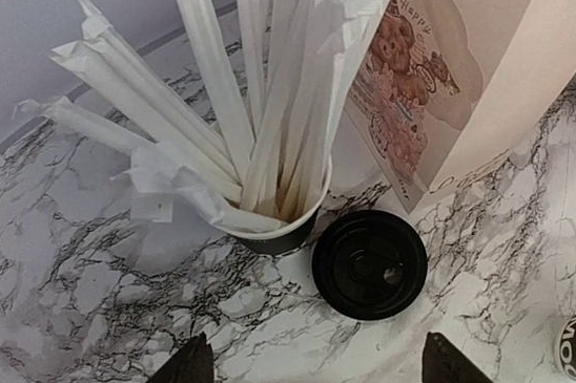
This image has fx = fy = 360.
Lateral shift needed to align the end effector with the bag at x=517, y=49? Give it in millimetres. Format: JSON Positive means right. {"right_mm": 90}
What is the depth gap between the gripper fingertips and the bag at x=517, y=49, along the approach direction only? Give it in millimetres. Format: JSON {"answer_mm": 83}
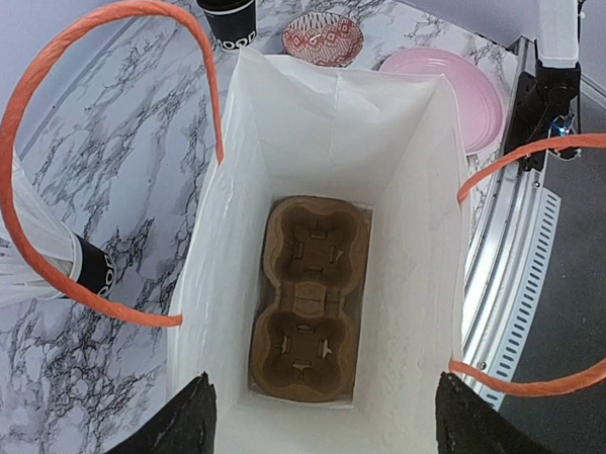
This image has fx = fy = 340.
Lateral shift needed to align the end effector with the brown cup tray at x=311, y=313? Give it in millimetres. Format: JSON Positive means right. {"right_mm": -13}
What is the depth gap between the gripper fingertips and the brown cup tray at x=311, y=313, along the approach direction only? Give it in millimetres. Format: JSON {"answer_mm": 202}
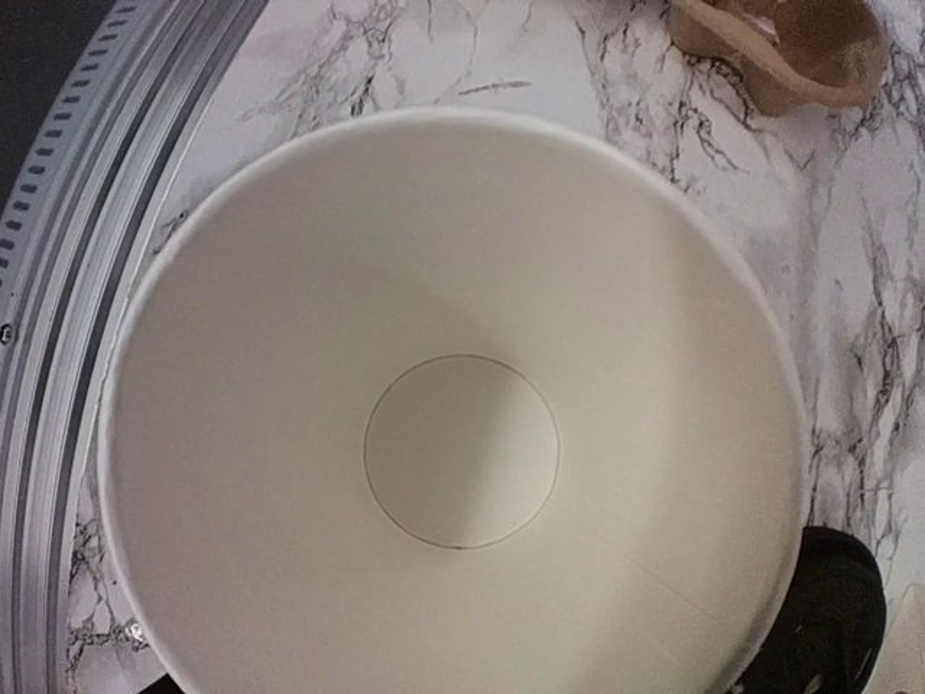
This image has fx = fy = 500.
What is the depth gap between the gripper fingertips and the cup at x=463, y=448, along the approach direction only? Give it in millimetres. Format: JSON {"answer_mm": 47}
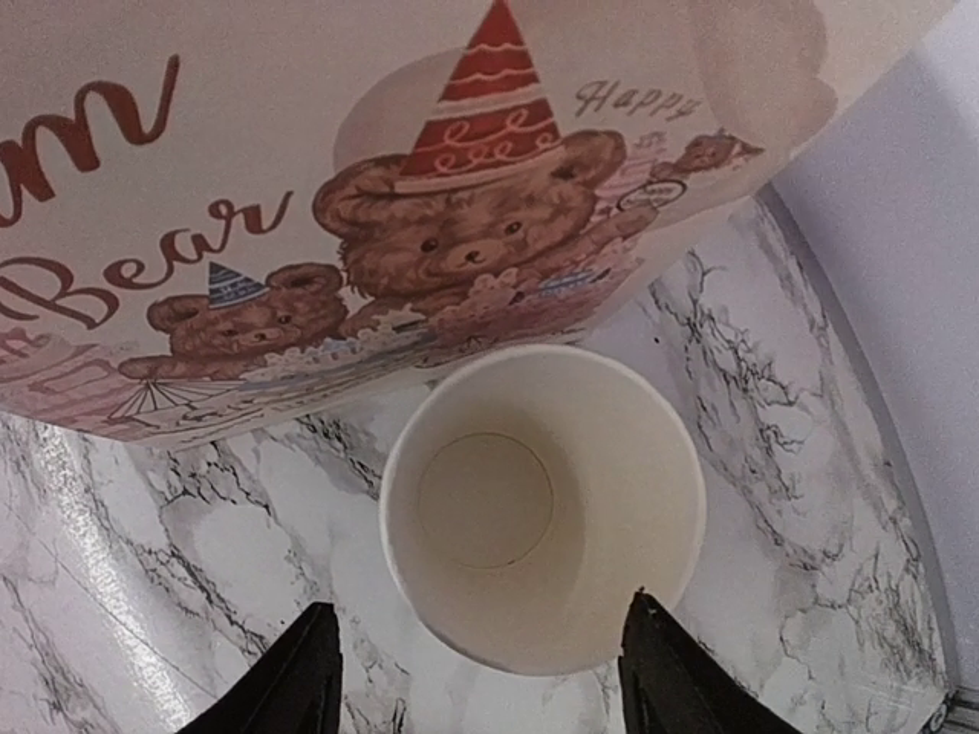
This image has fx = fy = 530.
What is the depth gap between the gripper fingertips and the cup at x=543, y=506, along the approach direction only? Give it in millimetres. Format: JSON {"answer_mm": 113}
